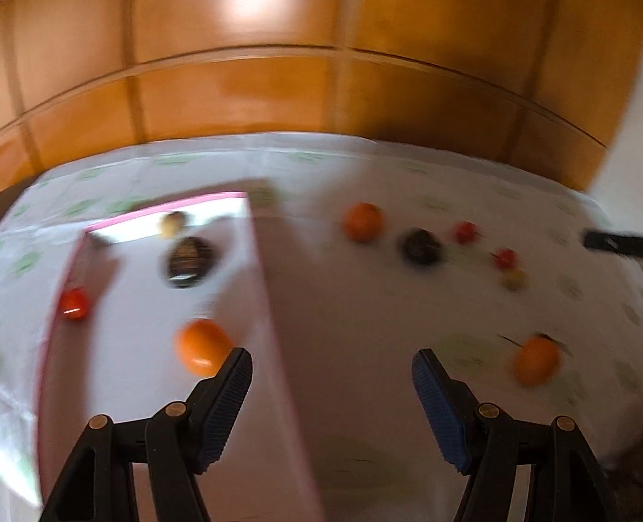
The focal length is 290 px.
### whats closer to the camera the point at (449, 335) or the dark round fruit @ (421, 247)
Of the two, the point at (449, 335) and the dark round fruit @ (421, 247), the one nearest the camera is the point at (449, 335).

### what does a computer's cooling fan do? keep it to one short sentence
it moves air over hot parts so they don't overheat.

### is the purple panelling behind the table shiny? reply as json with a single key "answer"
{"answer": "the panelling is orange-brown, not purple, and yes, it looks shiny"}

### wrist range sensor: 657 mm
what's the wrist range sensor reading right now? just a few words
it reads 657 mm

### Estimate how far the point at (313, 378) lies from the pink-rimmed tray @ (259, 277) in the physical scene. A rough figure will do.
The real-world distance between the pink-rimmed tray @ (259, 277) and the point at (313, 378) is approximately 98 millimeters.

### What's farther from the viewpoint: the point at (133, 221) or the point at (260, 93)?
Seen from the camera, of the point at (133, 221) and the point at (260, 93) the further one is the point at (260, 93).

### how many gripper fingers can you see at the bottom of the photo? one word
two

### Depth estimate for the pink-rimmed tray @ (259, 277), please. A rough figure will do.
Looking through the camera, the pink-rimmed tray @ (259, 277) is about 238 millimeters away.

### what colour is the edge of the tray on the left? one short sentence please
the edge of the tray is pink.

